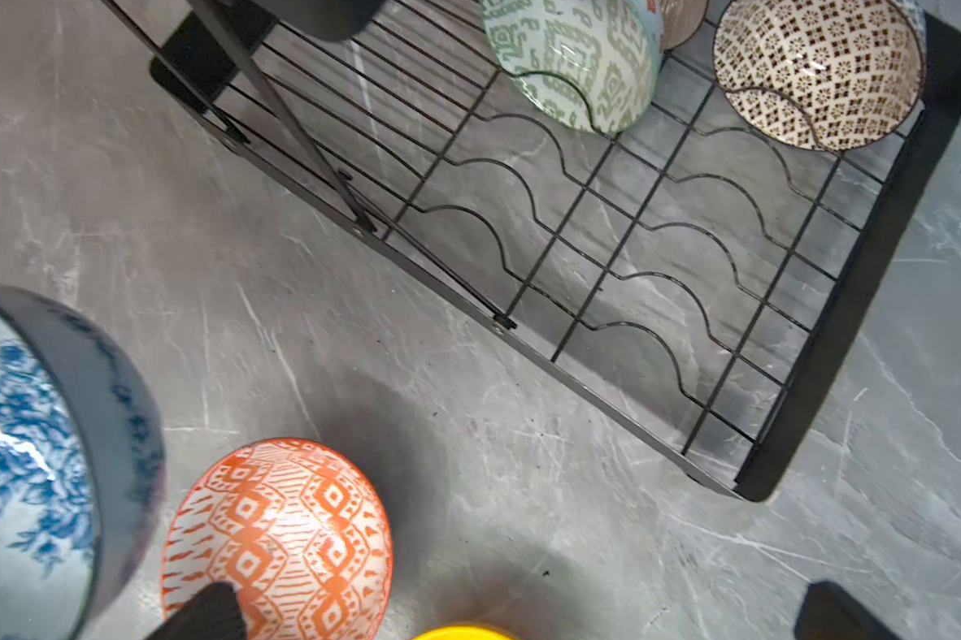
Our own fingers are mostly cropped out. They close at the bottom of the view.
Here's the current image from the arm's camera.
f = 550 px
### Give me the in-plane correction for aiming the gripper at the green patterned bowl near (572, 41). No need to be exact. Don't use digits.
Three centimetres to the right and seven centimetres up

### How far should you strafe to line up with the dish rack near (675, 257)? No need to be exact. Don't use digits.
Ten centimetres to the right

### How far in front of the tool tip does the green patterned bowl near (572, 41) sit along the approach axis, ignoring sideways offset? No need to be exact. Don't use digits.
Thirty-three centimetres

